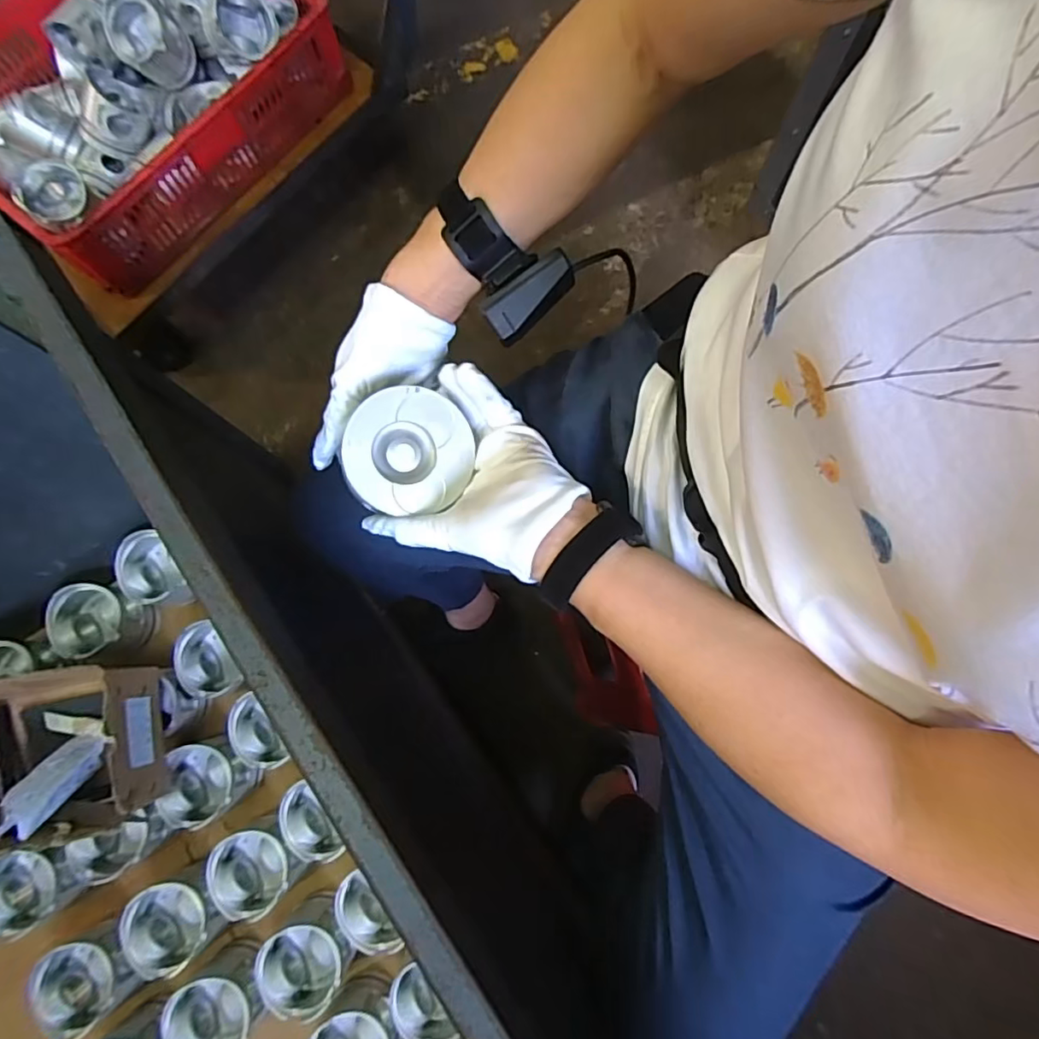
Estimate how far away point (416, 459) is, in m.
0.400
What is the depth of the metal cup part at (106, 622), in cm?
74.5
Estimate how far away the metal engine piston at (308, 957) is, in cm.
65.8
